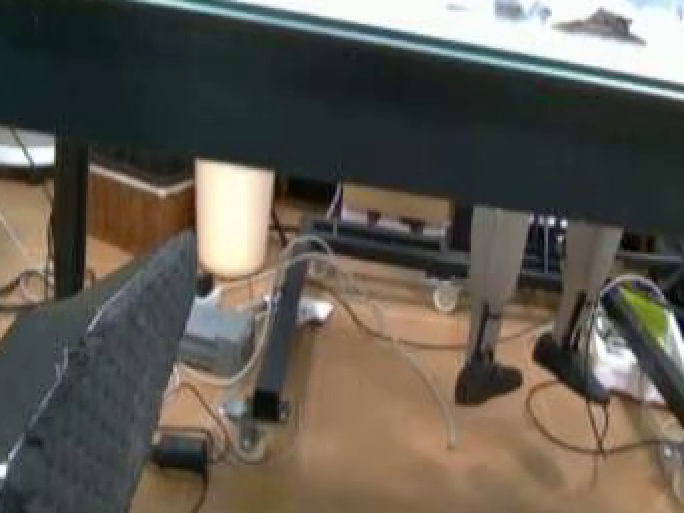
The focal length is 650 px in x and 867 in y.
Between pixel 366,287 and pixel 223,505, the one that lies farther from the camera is pixel 366,287.
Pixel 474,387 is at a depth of 4.2 ft.
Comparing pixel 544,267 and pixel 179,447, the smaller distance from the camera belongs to pixel 179,447.
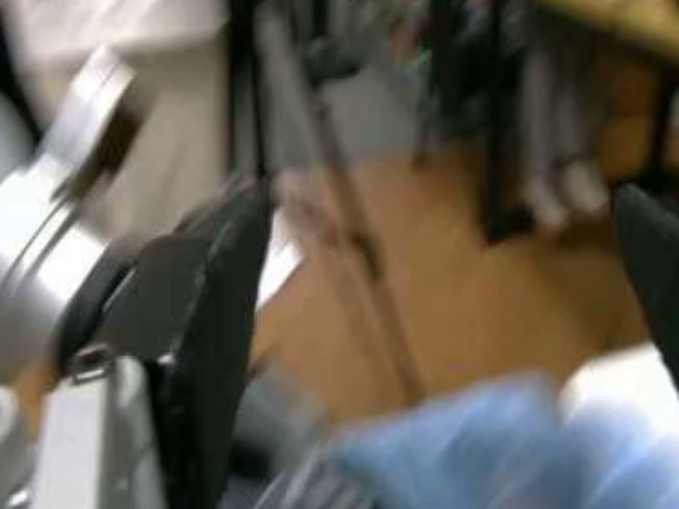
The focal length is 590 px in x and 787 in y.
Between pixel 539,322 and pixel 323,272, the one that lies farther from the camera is pixel 323,272.
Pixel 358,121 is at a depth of 9.7 ft.
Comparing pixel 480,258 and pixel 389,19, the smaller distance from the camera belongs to pixel 480,258.
